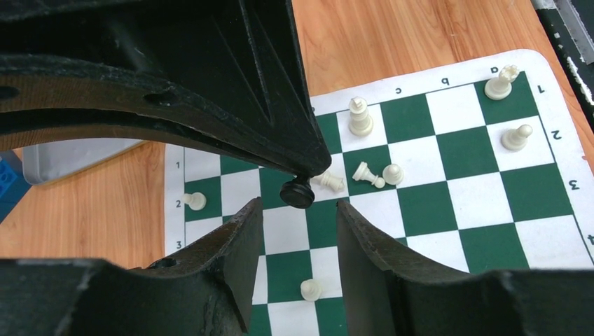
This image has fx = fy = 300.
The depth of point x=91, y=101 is 7.5 cm.
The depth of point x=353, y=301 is 10.1 cm.
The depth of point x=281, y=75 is 12.3 cm.
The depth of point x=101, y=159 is 30.5 cm.
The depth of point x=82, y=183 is 31.2 cm.
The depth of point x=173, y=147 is 29.4 cm.
